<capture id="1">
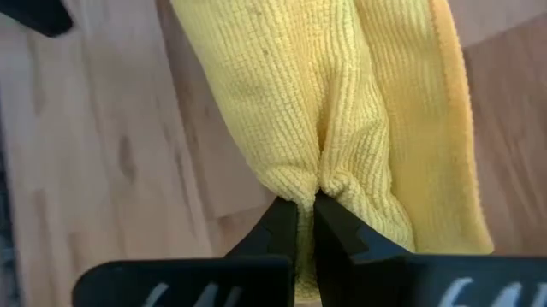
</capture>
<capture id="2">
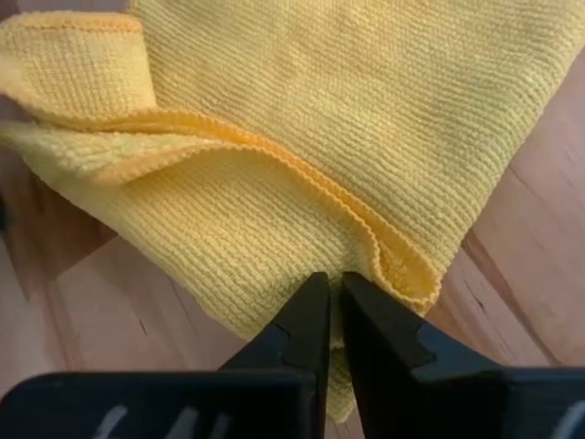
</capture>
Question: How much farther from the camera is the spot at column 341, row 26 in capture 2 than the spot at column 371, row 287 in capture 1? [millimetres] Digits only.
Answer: 76

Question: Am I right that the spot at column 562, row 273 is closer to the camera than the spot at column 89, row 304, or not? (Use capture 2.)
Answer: Yes.

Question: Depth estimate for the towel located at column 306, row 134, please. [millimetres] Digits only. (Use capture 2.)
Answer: 115

